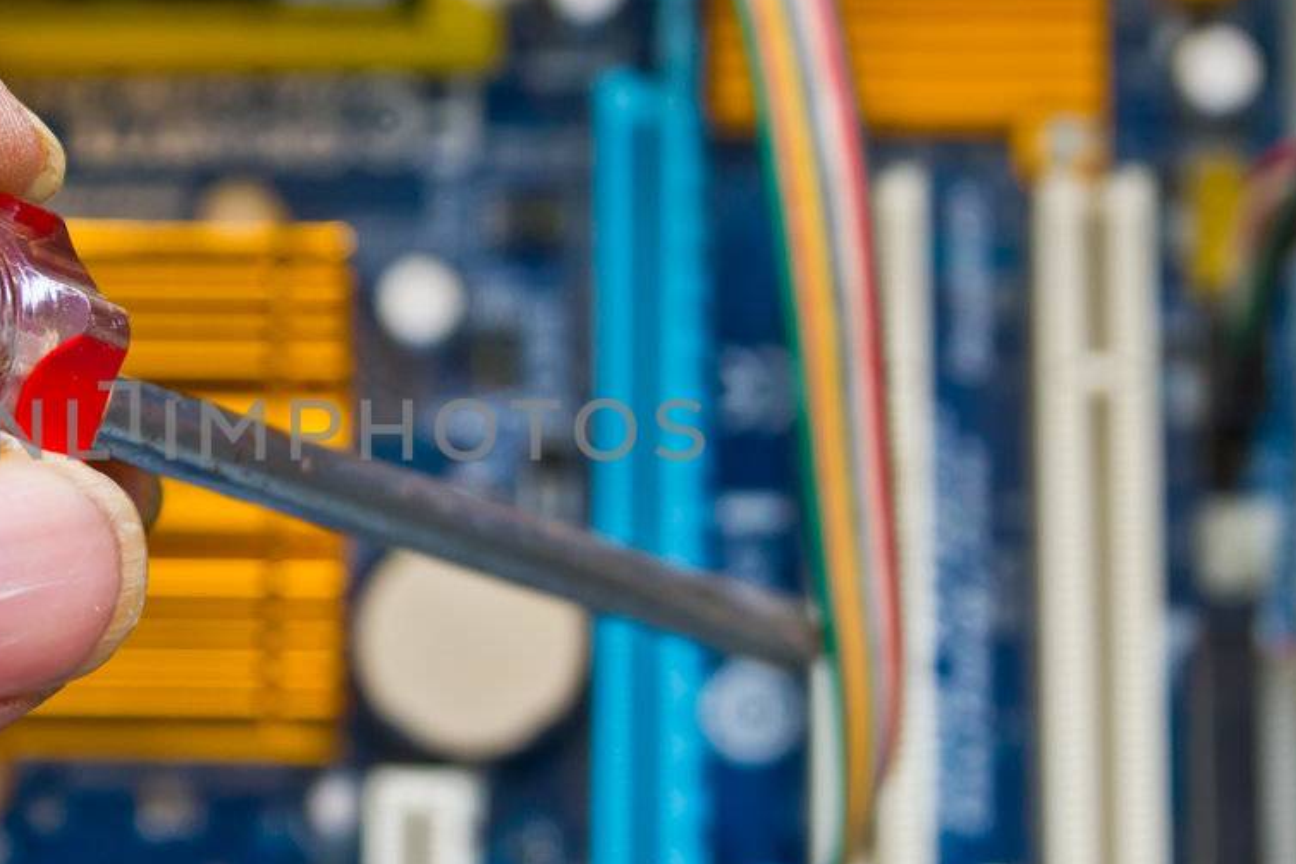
| breadth of the round silver component near (x=466, y=658) (cm) | 2.1 |
| camera-to-metal screwdriver shaft near (x=449, y=526) distance (cm) | 20.1 |
| direct distance the blue pci express slot near (x=647, y=521)–the round silver component near (x=466, y=658) (cm) | 2.0 |
| distance from the white pci slot near (x=1099, y=655) to the metal screwdriver shaft near (x=449, y=526) (cm) | 9.4 |
